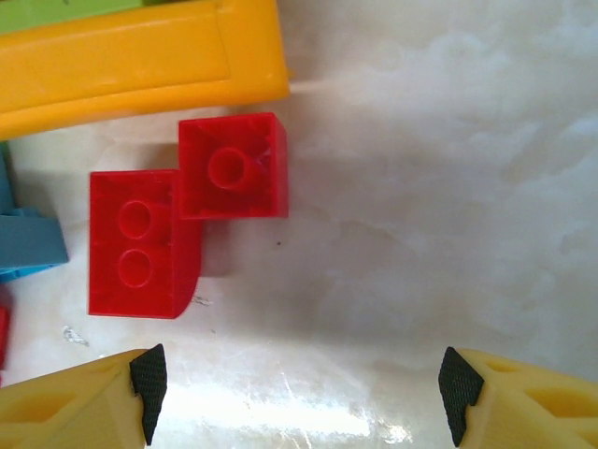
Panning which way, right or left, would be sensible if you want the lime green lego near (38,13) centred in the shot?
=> left
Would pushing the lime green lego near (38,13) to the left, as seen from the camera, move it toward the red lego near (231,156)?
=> no
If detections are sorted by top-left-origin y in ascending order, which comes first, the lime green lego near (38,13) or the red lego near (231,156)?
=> the lime green lego
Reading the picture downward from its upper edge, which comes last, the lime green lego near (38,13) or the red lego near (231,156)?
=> the red lego
